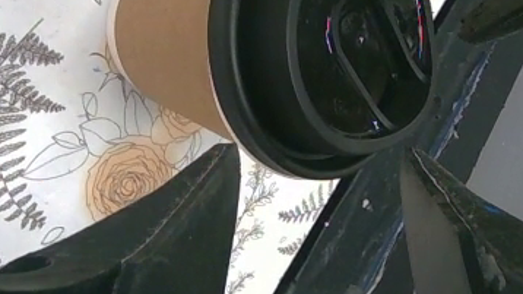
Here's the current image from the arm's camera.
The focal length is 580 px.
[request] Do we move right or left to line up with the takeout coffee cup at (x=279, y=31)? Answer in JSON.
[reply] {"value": "left"}
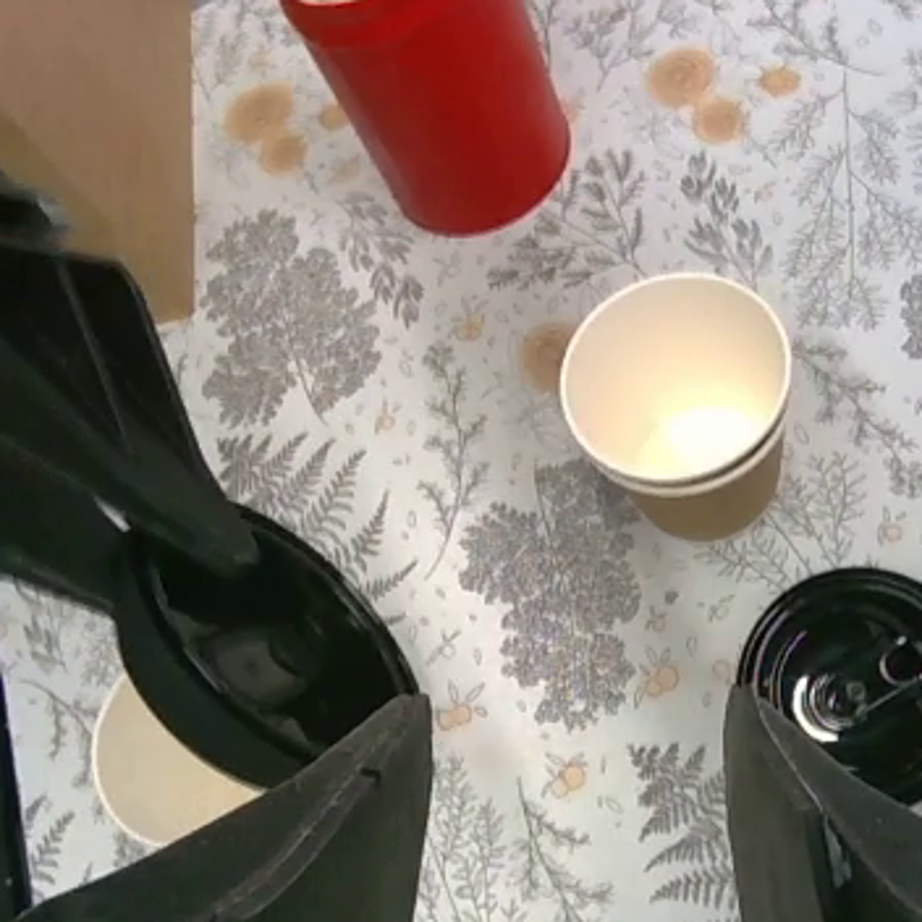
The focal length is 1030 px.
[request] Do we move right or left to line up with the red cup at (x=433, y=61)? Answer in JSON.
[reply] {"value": "left"}
